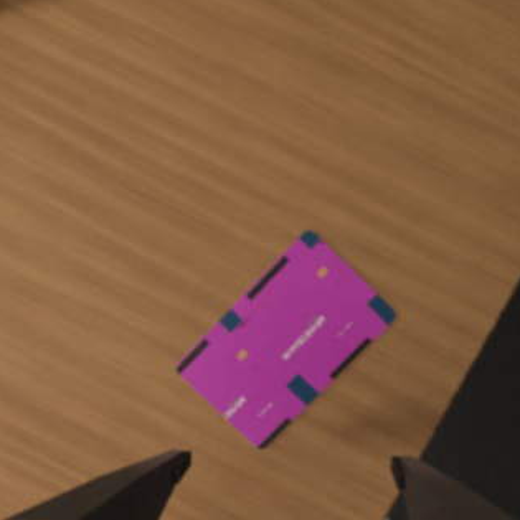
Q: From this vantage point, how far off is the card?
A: 18.4 cm
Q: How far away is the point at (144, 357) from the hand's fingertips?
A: 8.0 cm
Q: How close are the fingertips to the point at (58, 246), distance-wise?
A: 13.5 cm
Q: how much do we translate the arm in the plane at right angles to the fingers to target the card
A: 0.4 cm left, then 4.1 cm up
